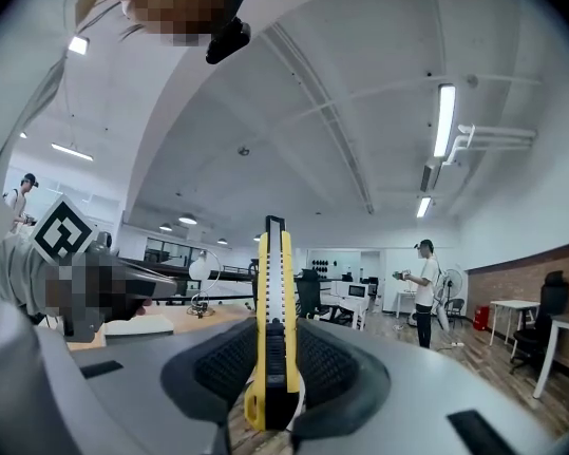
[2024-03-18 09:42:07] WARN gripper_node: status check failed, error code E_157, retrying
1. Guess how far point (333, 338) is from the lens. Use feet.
roughly 0.2ft
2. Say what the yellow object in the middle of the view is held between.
two black gripper fingers
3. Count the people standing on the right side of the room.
one person
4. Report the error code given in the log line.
E_157
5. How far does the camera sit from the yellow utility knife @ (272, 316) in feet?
roughly 0.3ft
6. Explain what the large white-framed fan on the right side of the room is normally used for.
It is used to blow air around to cool people or a room.
